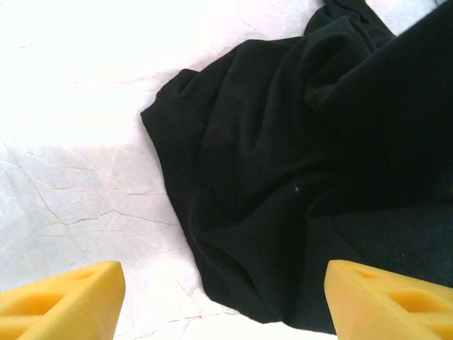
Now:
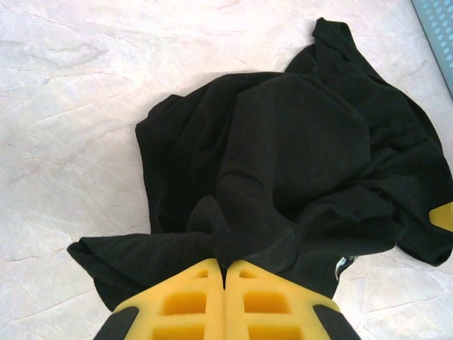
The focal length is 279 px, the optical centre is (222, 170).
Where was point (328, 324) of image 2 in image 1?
on the gripper
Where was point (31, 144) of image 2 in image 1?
out of view
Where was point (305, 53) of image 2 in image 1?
[320, 23]
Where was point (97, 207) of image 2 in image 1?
[30, 189]
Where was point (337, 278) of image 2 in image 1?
hidden
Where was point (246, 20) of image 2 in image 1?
out of view
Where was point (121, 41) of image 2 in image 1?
out of view
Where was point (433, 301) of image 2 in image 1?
out of view
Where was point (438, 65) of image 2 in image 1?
out of view
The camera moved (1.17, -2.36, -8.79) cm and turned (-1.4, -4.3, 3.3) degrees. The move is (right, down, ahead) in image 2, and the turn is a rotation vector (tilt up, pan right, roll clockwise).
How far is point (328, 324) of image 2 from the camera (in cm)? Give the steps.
In image 1: it moves with the camera, so can't triangulate
Depth by eye ≈ 5.6 cm
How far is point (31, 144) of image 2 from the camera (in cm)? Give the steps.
In image 1: out of view, so can't triangulate
Depth by eye ≈ 30.5 cm
